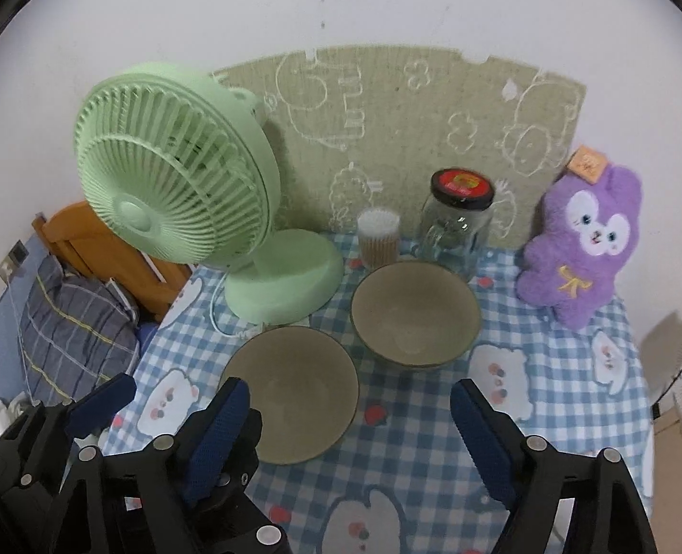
Any idea how far pixel (235, 419) is from pixel (198, 442)? Report lengths in centimetres. Leave out the unit.
2.5

From the camera's point of view, which is nearer: pixel (381, 363) or pixel (167, 193)?
pixel (167, 193)

distance camera pixel (342, 75)
Report lengths in centimetres. Leave out the unit.
28.5

Need the closer of pixel (198, 442) and pixel (235, 419) to the camera.
pixel (198, 442)

Pixel (590, 376) is how far from the camera? Report lengths in centimetres. Leave out the unit.
24.8

the depth at pixel (521, 294)? Report lengths in centimetres. Leave out the unit.
33.5

how far away is pixel (521, 294) from pixel (381, 363)
Report lengths in centimetres. Leave out the unit.
20.8

Compute the norm of the vector from pixel (590, 376) to pixel (167, 193). Report lengths in centimetres. Leave out the unit.
46.4

